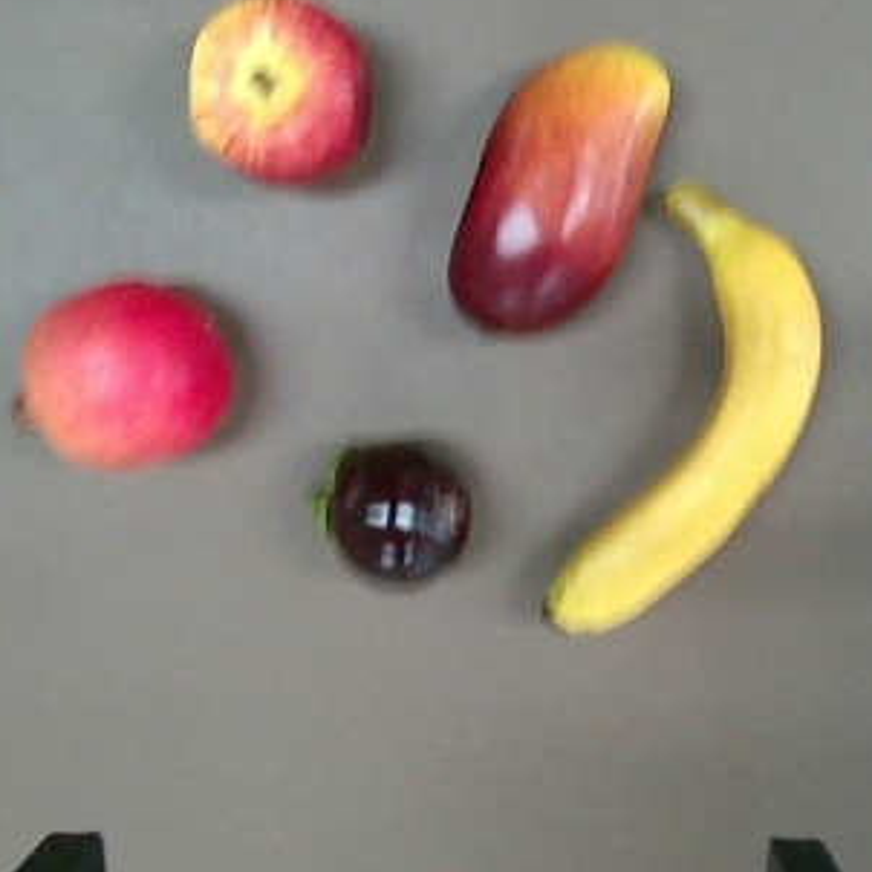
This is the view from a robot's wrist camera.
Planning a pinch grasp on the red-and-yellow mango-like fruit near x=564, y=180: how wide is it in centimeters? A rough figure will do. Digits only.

6

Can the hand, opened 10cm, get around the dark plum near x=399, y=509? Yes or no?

yes

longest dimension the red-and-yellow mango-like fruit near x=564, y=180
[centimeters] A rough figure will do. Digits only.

12

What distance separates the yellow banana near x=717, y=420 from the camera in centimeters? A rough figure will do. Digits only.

45

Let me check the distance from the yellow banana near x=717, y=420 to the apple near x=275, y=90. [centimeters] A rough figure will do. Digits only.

21

